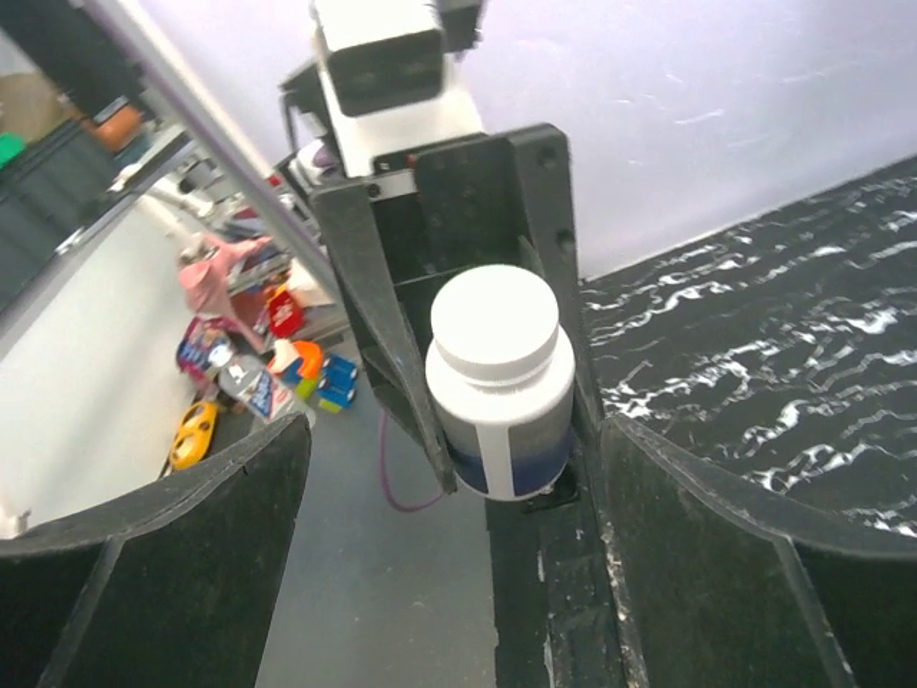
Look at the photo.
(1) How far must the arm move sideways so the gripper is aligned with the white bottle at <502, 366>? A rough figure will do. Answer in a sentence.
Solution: That's 14 mm to the right.
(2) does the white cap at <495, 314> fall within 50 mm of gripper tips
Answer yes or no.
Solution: Yes.
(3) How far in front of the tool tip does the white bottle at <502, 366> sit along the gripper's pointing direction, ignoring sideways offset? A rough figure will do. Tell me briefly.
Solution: Something like 19 mm.
